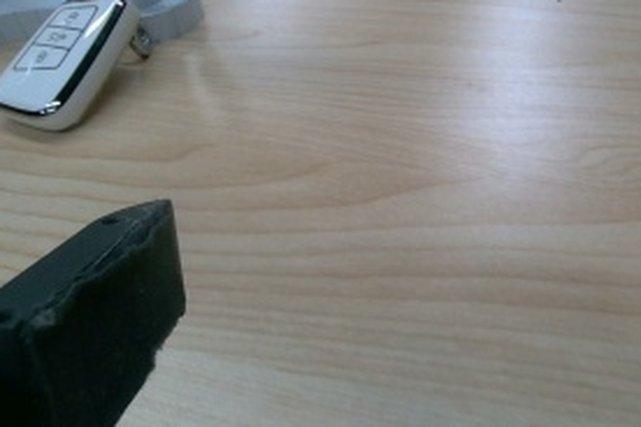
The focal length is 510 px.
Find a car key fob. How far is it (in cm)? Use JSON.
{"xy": [49, 80], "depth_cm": 20.2}
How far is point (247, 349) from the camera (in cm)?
13.8
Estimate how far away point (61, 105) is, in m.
0.200
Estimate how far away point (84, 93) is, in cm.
20.7
